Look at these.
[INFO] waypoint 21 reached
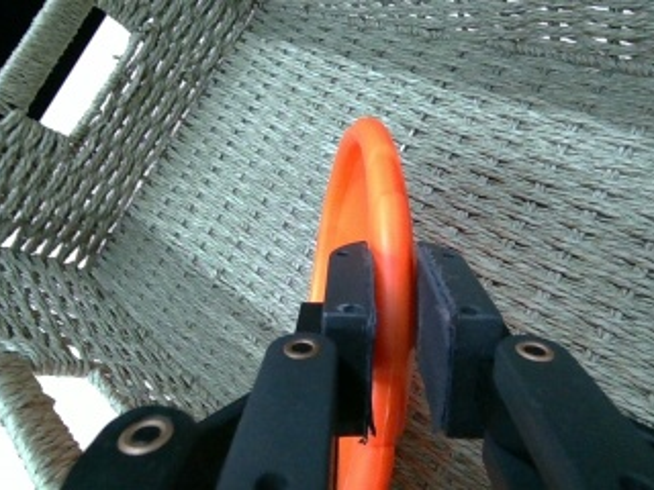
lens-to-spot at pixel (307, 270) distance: 26 centimeters.
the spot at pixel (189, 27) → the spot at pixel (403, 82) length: 16 centimeters.
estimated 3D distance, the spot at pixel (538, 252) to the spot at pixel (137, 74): 28 centimeters.
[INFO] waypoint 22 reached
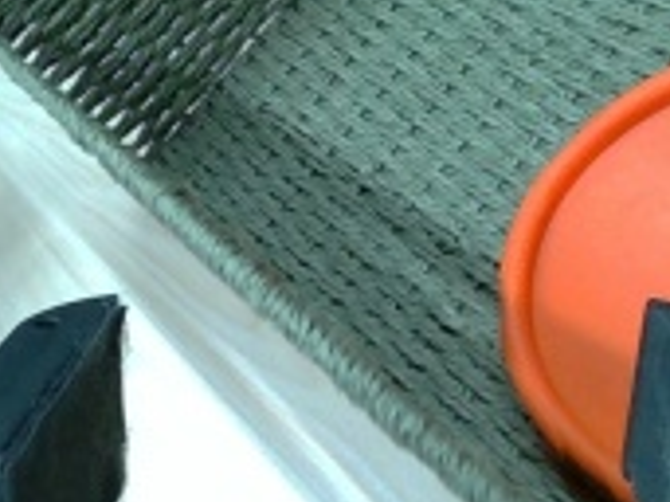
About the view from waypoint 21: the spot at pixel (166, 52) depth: 32 centimeters.
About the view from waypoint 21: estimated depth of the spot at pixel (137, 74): 31 centimeters.
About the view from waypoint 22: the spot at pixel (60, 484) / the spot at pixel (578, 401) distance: 18 centimeters.
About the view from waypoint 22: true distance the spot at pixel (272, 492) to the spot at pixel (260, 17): 23 centimeters.
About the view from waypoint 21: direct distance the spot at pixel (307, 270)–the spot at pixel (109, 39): 39 centimeters.
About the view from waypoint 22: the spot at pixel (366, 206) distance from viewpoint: 33 centimeters.
